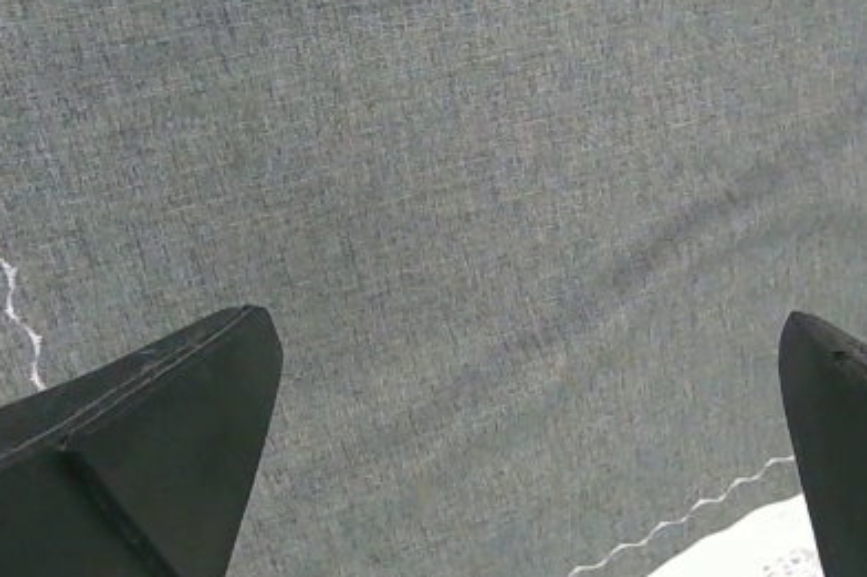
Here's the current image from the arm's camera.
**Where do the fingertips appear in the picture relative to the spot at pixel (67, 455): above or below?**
above

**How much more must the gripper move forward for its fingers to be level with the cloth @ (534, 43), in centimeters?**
16.3

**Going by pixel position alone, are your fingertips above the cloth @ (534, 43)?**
no

